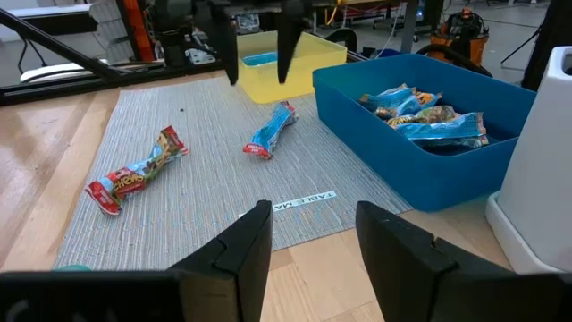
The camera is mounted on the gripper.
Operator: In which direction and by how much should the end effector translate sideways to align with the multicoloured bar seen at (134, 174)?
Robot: left: 17.3 centimeters
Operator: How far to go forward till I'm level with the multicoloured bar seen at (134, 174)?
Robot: approximately 18.7 centimeters
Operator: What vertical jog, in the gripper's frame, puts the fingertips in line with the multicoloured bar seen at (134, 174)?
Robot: down: 6.4 centimeters
